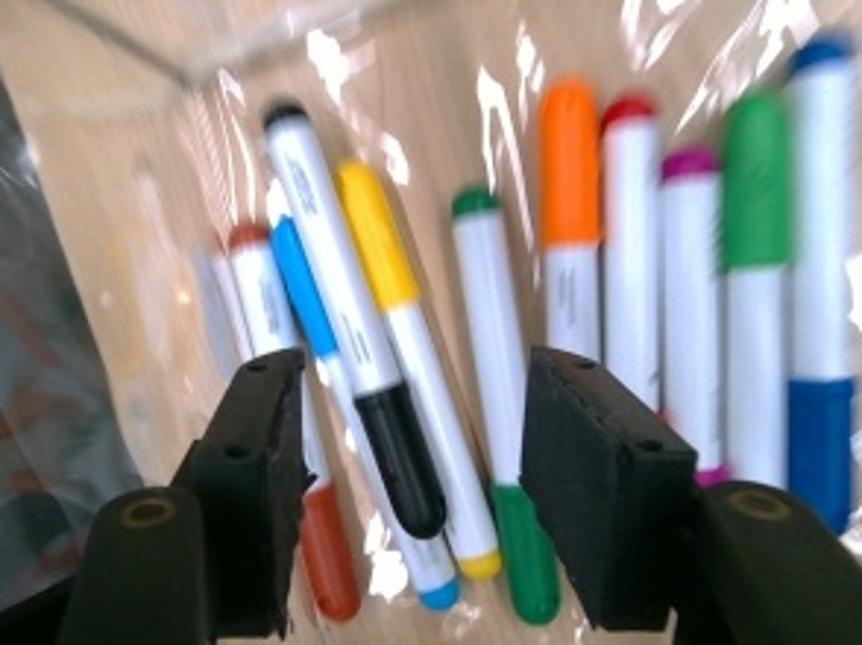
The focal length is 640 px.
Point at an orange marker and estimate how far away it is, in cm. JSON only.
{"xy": [567, 109], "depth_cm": 17.6}
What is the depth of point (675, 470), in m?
0.068
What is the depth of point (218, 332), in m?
0.221
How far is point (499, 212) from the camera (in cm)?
18.6
